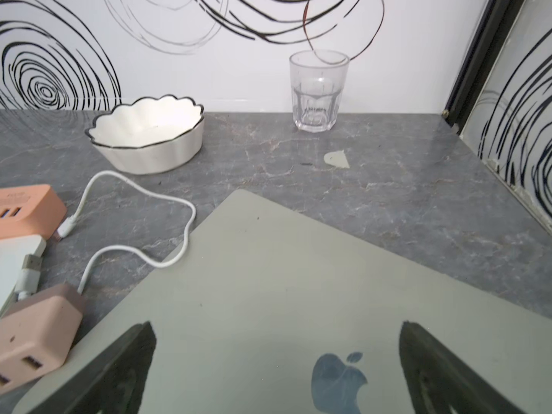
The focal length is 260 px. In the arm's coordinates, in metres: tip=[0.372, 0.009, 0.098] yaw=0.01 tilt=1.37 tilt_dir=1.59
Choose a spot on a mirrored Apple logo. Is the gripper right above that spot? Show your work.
Mirrored Apple logo: pixel (339, 380)
Spot straight below the gripper: (283, 403)
Offset right in the picture ~ 0.032 m
Offset up in the picture ~ 0.010 m
Picture right, in the arm's axes = (cos(yaw), sin(yaw)) = (cos(0.01), sin(0.01)) = (1.000, 0.010)
Picture up, in the arm's axes = (-sin(yaw), cos(yaw)) = (-0.010, 1.000)
Move = offset right * picture right + offset up * picture up = 0.032 * (1.000, 0.010) + 0.010 * (-0.010, 1.000) = (0.032, 0.010) m
New position = tip + move = (0.372, 0.009) + (0.032, 0.010) = (0.404, 0.019) m
Length of the move = sqrt(0.032**2 + 0.010**2) = 0.034 m
Lined up (within 0.02 m)? 0.034 >= 0.02, so no
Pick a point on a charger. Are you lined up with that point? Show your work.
Charger: pixel (25, 348)
Spot straight below the gripper: (283, 403)
Offset right in the picture ~ -0.148 m
Offset up in the picture ~ 0.018 m
Picture right, in the arm's axes = (cos(yaw), sin(yaw)) = (cos(0.01), sin(0.01)) = (1.000, 0.010)
Picture up, in the arm's axes = (-sin(yaw), cos(yaw)) = (-0.010, 1.000)
Move = offset right * picture right + offset up * picture up = -0.148 * (1.000, 0.010) + 0.018 * (-0.010, 1.000) = (-0.148, 0.017) m
New position = tip + move = (0.372, 0.009) + (-0.148, 0.017) = (0.224, 0.026) m
Length of the move = sqrt((-0.148)**2 + 0.017**2) = 0.149 m
Lined up (within 0.02 m)? 0.149 >= 0.02, so no
